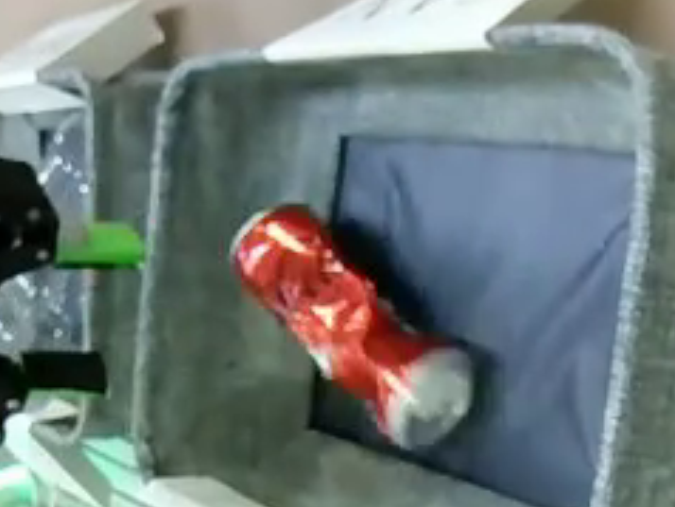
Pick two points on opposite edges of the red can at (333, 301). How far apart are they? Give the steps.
Real size ≈ 13.5 cm
Edge pixels: (252, 220), (454, 423)
Size in the image = √((454 - 252)² + (423 - 220)²) = 286 px
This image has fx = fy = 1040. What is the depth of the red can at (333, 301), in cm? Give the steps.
Depth = focal length × real size / size in the image = 1040 × 13.5 / 286 = 49.1 cm
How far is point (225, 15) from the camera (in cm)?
62.3
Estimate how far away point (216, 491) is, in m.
0.513
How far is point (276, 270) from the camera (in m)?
0.489
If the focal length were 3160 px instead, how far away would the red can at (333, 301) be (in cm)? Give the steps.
Depth = focal length × real size / size in the image = 3160 × 13.5 / 286 = 149.2 cm
